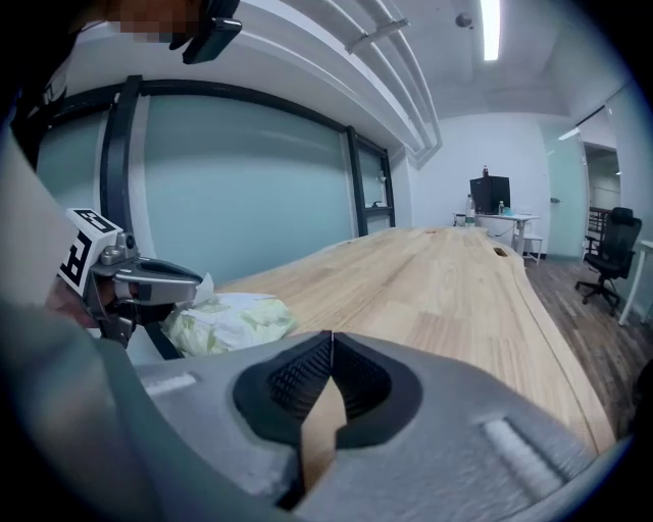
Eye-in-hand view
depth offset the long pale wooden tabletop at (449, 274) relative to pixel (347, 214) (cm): -114.5
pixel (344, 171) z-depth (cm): 135.6
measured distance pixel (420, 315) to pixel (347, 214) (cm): 133.3
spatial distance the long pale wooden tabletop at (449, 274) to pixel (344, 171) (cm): 135.3
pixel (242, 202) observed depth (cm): 75.5
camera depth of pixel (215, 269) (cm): 68.3
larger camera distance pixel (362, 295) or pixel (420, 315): pixel (362, 295)
